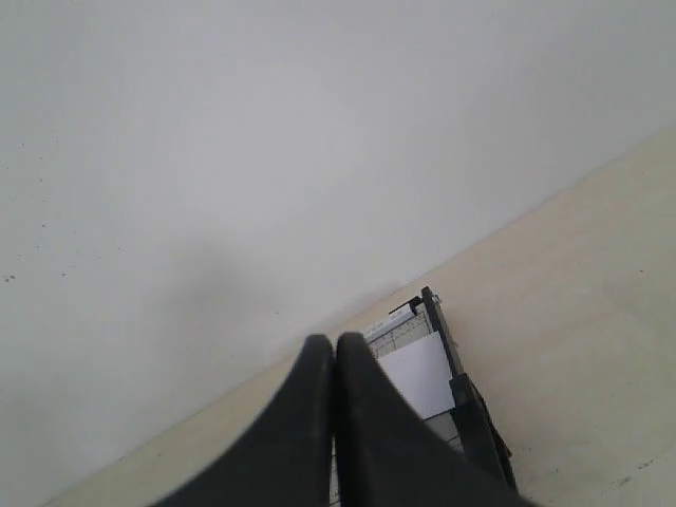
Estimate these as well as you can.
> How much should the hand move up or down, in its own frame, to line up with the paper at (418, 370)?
21 centimeters down.
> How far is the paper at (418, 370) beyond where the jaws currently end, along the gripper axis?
29 centimeters.
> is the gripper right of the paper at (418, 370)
No.
